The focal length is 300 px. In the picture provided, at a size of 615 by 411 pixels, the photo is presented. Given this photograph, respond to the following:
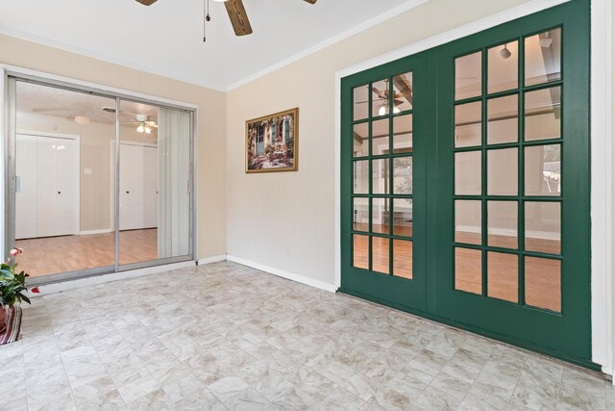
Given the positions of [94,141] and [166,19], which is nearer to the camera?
[166,19]

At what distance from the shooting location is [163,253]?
14.4ft

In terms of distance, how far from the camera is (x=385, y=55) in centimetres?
288

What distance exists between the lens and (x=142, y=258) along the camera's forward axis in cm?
422

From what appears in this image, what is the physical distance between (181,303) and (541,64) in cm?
362

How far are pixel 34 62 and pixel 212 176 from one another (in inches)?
93.9

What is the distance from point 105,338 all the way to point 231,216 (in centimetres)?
272

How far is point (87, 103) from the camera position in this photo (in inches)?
148

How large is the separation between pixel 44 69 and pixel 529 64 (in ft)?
15.3

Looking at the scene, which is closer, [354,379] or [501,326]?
[354,379]

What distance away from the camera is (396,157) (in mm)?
2822

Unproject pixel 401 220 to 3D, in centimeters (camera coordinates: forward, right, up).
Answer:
(282, 88, -14)

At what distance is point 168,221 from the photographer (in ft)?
14.6

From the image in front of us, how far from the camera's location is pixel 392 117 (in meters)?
2.84

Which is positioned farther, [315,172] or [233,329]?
[315,172]

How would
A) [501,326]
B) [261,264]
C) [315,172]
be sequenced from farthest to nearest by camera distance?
[261,264] → [315,172] → [501,326]

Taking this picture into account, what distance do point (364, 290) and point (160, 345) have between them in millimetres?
1898

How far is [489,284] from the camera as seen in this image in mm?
2336

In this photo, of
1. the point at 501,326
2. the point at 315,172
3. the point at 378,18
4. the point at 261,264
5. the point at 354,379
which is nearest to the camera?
the point at 354,379

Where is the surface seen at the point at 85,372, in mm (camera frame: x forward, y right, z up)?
(1873, -1381, -1032)

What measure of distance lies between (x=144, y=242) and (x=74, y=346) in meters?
2.28

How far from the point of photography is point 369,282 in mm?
3072

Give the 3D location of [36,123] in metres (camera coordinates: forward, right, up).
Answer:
(3.47, -3.12, 0.94)
